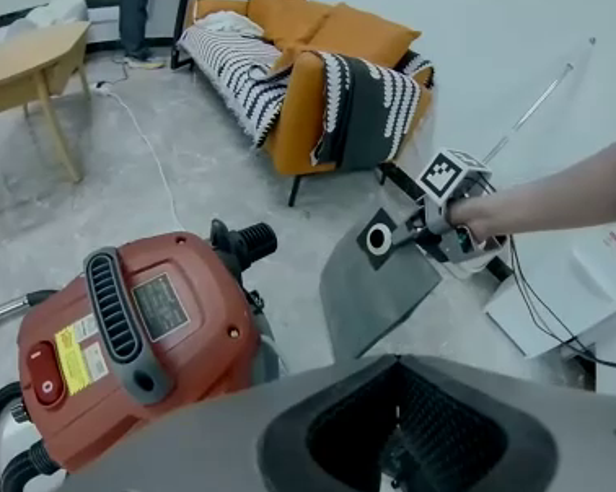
Of the two, the point at (365, 243) and the point at (470, 316), which one is farther back?

the point at (470, 316)

What's the 3D distance the bag located at (377, 295) to the point at (465, 142)?

91 centimeters

Which is closer to where the photo was taken from, the point at (313, 166) or the bag located at (377, 295)?

the bag located at (377, 295)

